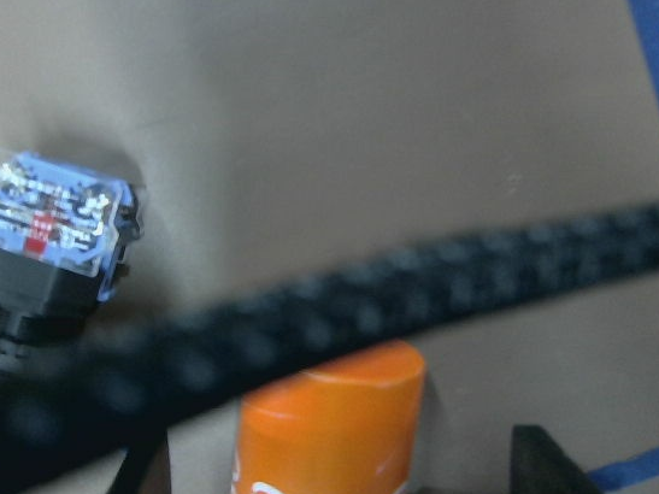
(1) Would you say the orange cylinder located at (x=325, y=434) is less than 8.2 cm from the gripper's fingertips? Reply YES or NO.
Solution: YES
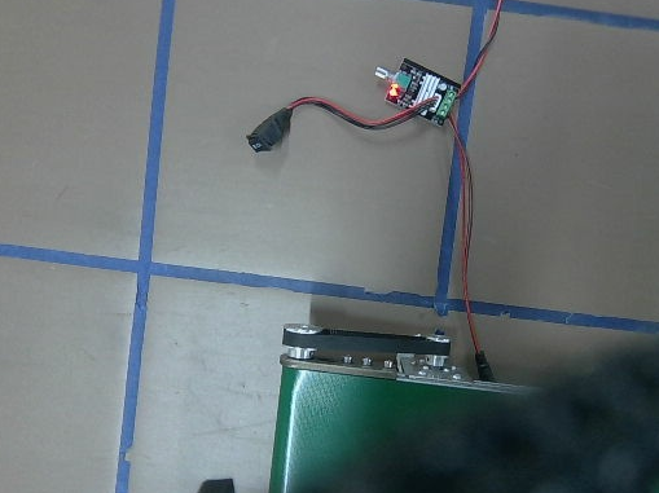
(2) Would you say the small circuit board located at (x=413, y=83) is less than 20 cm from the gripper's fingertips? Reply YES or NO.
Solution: NO
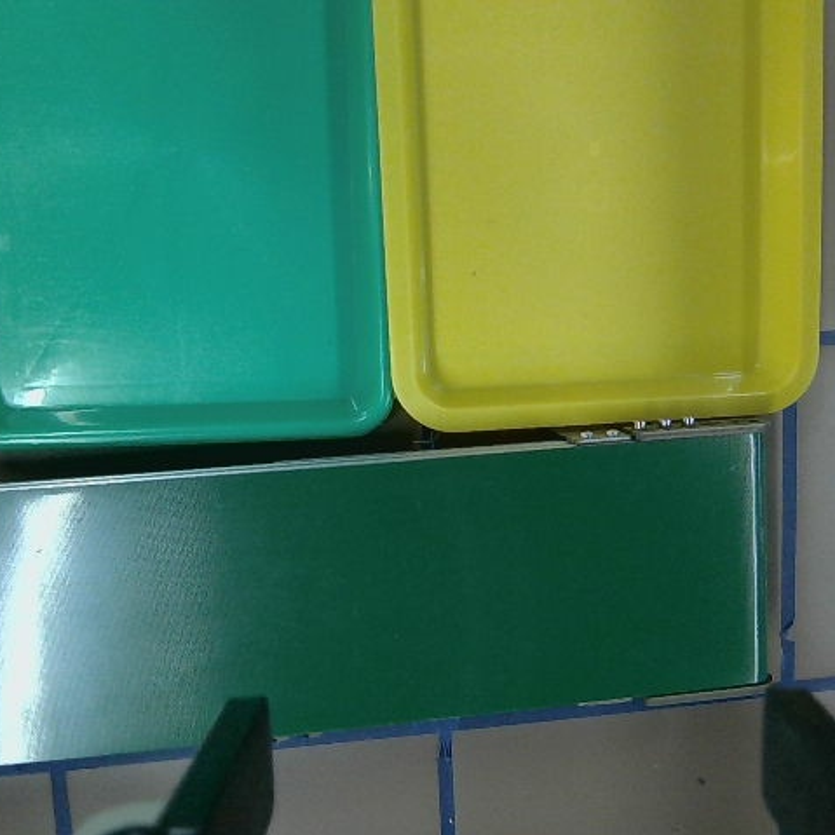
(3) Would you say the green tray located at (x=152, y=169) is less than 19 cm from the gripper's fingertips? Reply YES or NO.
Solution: NO
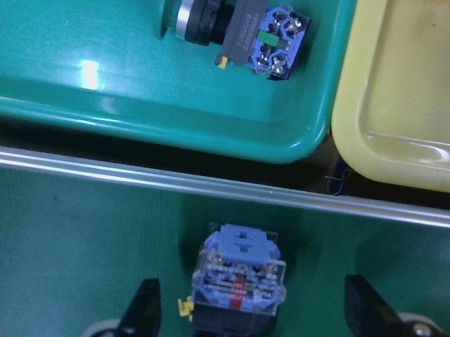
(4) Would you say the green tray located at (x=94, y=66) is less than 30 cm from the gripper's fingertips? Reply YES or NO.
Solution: YES
